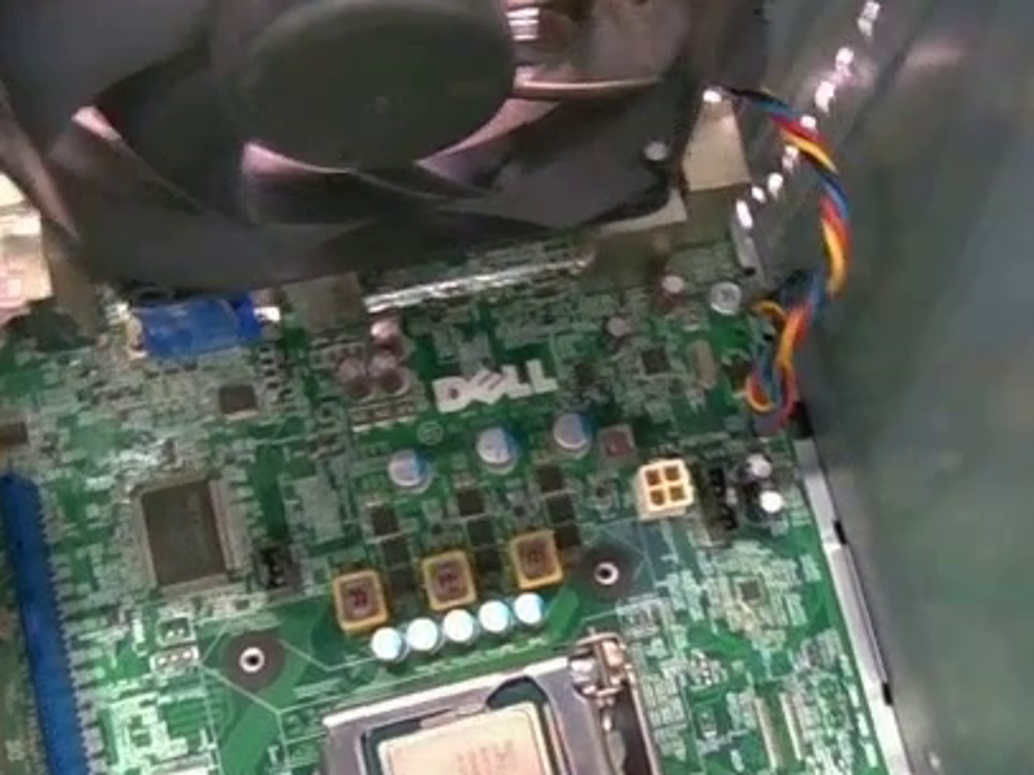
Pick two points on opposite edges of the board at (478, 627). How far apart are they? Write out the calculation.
True size: about 15.8 cm
Edges: (86, 728), (820, 541)
Size in pixels = sqrt((820 - 86)^2 + (728 - 541)^2) = 757 px
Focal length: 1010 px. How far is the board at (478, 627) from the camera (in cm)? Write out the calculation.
Distance from the camera = focal length * true size / size in pixels = 1010 * 15.8 / 757 = 21.1 cm
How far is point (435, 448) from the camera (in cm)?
21.9
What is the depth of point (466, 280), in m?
0.227
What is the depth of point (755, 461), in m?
0.218
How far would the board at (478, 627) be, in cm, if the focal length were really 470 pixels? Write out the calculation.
Distance from the camera = focal length * true size / size in pixels = 470 * 15.8 / 757 = 9.8 cm
